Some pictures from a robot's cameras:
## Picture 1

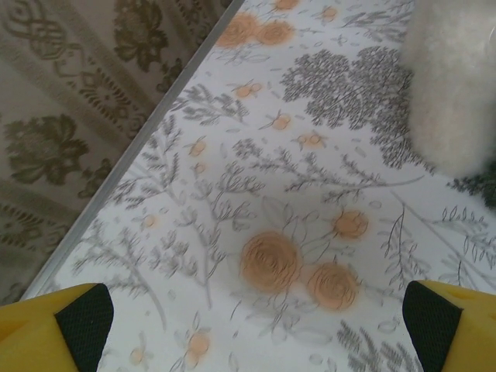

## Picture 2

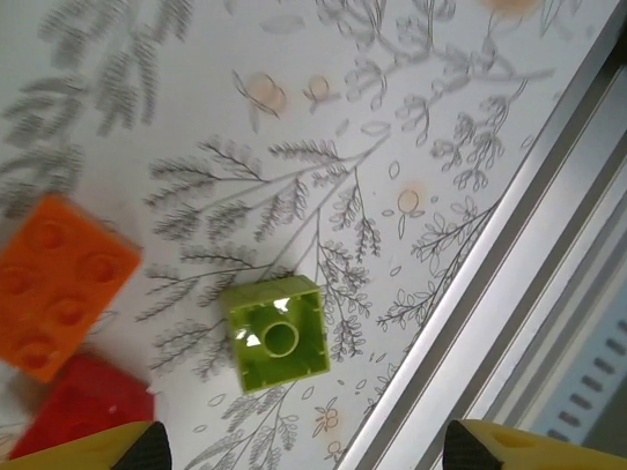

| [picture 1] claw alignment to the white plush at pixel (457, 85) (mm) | right by 102; up by 52 |
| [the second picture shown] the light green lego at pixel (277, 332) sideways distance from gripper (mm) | left by 9 |
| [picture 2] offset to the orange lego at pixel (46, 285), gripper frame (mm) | left by 74; up by 14; forward by 44 |
